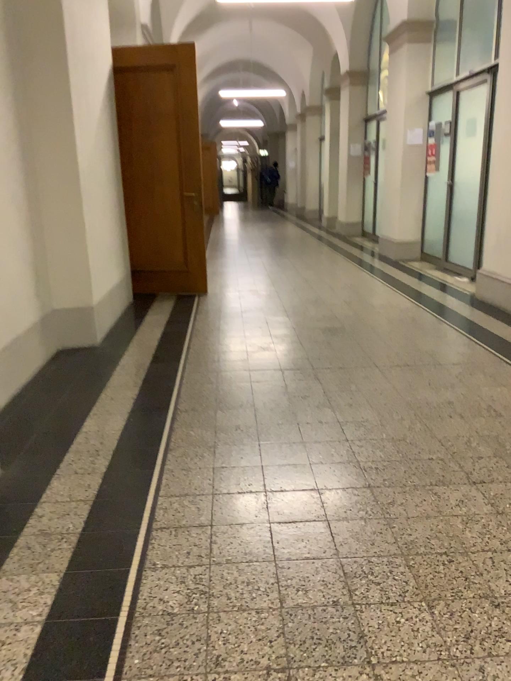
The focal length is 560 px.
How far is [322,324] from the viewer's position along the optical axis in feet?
14.1

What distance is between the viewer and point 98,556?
1.76m

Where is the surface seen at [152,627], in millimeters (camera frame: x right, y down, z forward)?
(-269, 773, 1479)

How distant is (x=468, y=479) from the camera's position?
2166 millimetres

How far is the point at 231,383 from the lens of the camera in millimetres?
3209

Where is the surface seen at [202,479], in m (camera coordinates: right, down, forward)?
(-0.20, 0.57, 2.21)

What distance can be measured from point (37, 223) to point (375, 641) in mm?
3192

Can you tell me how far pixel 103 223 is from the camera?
4641 mm

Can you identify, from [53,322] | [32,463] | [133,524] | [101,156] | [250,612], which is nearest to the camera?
[250,612]

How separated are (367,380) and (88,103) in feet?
9.58

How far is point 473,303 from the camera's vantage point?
4.72m

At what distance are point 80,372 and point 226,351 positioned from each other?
94cm

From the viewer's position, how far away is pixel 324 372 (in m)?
3.33

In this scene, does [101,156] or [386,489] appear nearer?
[386,489]

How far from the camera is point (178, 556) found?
5.75 feet

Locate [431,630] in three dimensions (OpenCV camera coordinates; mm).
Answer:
(458, 772, 1463)

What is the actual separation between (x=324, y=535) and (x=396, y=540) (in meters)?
0.23

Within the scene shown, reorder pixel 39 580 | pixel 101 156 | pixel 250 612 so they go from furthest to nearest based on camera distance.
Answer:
pixel 101 156
pixel 39 580
pixel 250 612

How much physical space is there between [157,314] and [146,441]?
2.40m

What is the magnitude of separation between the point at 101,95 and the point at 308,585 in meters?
4.17

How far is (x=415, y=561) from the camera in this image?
5.61ft

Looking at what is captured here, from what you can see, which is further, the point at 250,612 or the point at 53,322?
the point at 53,322

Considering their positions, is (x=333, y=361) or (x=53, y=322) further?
(x=53, y=322)
